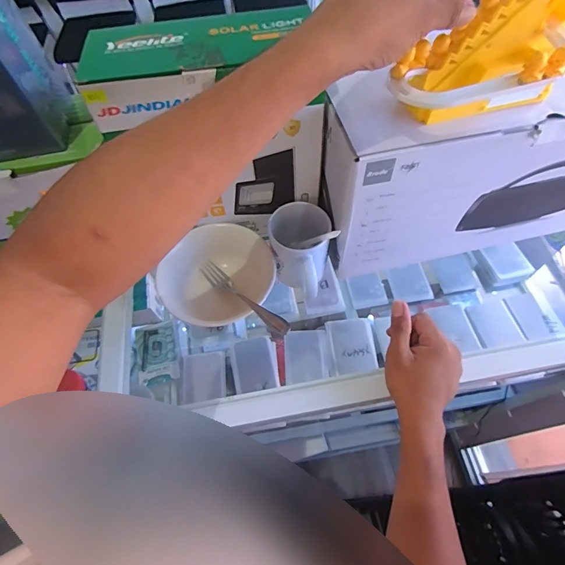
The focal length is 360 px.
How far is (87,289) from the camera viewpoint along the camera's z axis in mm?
247

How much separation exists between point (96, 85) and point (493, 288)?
0.798 metres

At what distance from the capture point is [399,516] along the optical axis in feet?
1.272

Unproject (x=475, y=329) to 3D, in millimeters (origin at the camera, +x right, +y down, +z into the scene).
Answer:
(392, 95, 726)

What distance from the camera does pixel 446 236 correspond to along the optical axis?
0.485 metres

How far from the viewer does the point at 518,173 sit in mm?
398

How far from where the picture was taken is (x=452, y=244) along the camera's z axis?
0.506 metres

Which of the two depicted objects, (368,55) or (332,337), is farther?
(332,337)

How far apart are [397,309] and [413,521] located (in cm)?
22.3

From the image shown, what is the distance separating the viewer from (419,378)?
393mm

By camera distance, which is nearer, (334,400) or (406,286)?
(334,400)

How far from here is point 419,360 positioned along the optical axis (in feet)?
1.307

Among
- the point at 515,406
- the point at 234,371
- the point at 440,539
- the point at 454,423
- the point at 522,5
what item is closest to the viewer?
the point at 522,5

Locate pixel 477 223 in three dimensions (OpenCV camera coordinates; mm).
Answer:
(256, -78, 470)

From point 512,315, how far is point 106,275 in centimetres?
79.1

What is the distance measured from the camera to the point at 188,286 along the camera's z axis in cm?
50.7

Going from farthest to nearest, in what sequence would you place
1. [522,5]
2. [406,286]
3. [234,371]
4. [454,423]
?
[454,423] > [406,286] > [234,371] > [522,5]

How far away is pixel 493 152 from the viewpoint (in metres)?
0.363

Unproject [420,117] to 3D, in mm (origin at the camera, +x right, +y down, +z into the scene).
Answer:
(136, -162, 351)

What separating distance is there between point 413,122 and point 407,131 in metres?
0.016

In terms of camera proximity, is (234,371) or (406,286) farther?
(406,286)

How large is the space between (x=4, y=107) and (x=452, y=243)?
0.543m

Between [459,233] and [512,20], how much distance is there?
0.798ft
